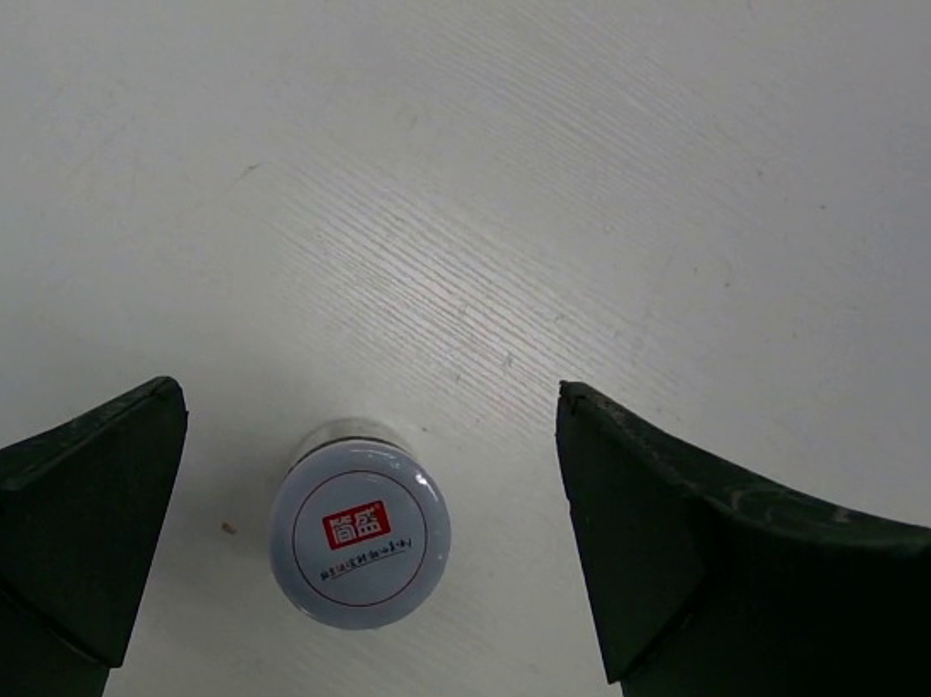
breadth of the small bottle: 59 millimeters
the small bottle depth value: 219 millimeters
